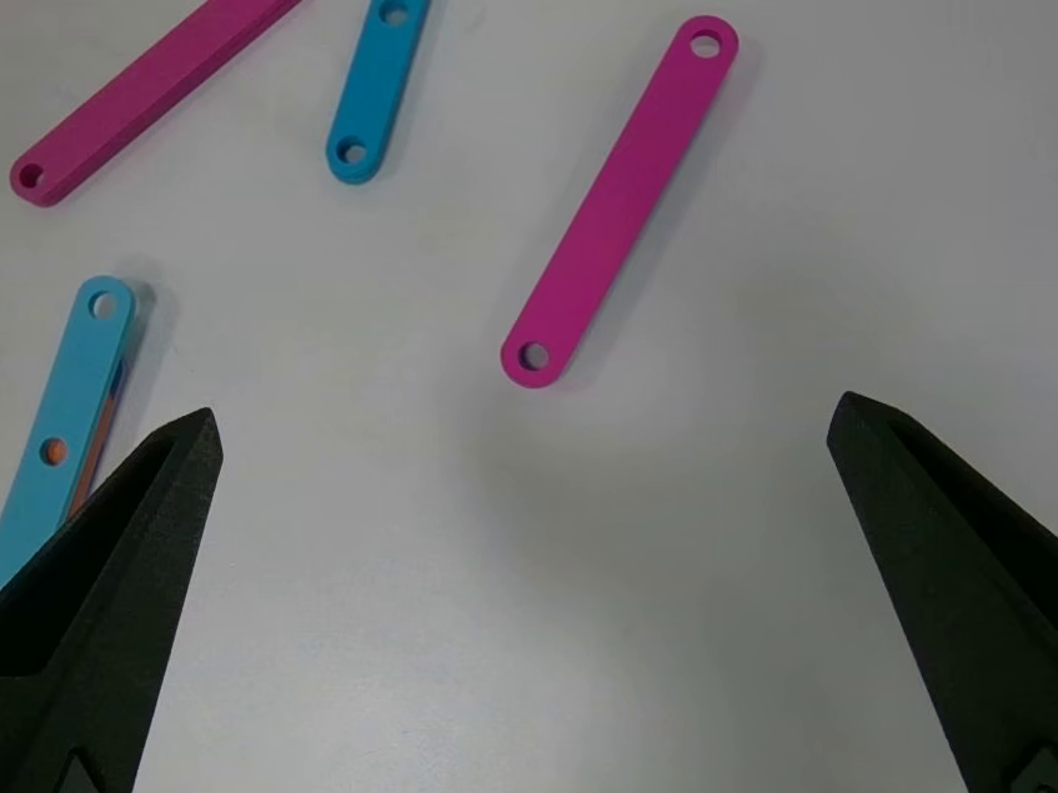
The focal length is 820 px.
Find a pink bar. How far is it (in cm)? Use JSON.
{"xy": [687, 79], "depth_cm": 24.9}
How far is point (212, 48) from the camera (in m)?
0.275
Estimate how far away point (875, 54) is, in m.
0.256
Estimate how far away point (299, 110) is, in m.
0.277
